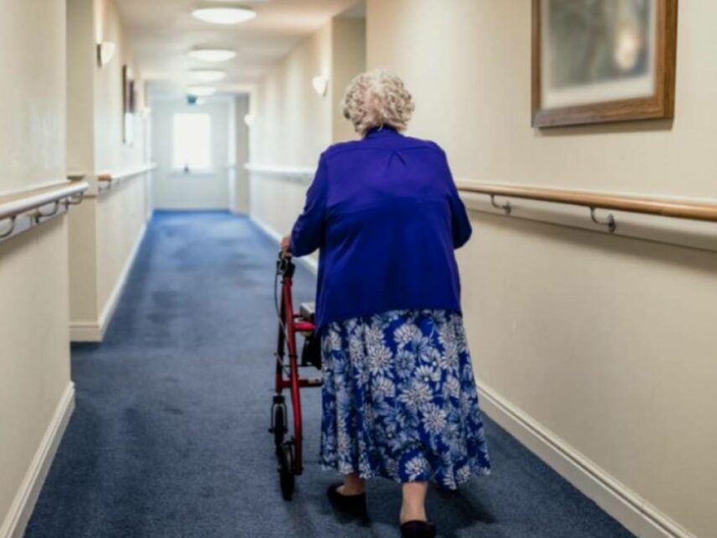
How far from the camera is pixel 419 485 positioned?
2.94 metres

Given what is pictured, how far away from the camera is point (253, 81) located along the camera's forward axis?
16.0 metres

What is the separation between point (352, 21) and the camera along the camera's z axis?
8962 millimetres

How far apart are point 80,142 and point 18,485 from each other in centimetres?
345

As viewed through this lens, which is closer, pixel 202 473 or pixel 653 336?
pixel 653 336

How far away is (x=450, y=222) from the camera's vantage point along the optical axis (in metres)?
3.08

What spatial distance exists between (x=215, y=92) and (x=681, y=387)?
56.0 ft

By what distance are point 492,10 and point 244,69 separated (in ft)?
32.7

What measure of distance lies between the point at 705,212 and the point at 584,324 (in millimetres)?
1024

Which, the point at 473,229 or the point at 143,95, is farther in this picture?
the point at 143,95

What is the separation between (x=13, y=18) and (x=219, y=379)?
2.58m

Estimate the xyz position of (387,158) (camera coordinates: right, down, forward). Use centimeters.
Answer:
(9, -35, 299)

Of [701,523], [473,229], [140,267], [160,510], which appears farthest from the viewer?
[140,267]

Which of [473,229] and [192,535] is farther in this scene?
[473,229]

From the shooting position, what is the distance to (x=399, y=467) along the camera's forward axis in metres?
2.96

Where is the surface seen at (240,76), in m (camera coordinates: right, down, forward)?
(-1.88, -3.06, 15.10)

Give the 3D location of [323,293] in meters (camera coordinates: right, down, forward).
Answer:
(-0.11, 0.08, 3.05)

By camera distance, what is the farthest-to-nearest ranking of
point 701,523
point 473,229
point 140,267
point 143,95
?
point 143,95 → point 140,267 → point 473,229 → point 701,523

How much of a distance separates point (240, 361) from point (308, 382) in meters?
2.19

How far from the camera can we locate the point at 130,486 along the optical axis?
136 inches

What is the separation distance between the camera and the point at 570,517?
10.4ft

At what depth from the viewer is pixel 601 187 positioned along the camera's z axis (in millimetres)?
3187

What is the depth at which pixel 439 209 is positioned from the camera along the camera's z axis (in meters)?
2.98
